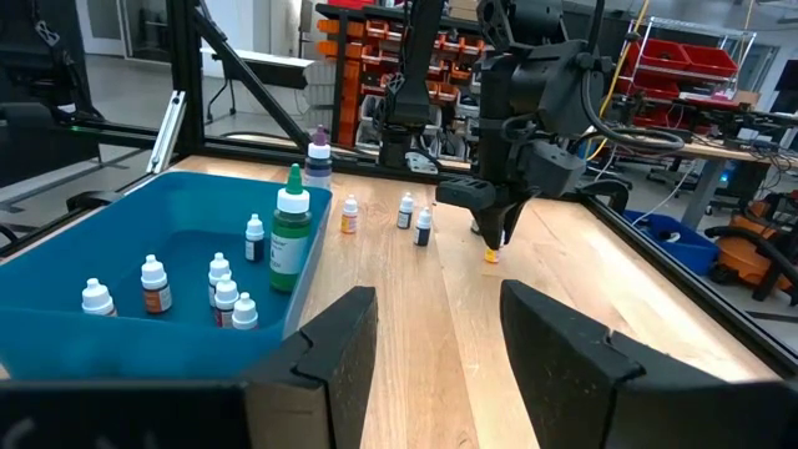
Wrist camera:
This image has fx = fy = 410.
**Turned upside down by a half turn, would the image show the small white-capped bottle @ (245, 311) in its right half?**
yes

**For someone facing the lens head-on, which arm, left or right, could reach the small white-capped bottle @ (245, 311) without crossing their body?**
right

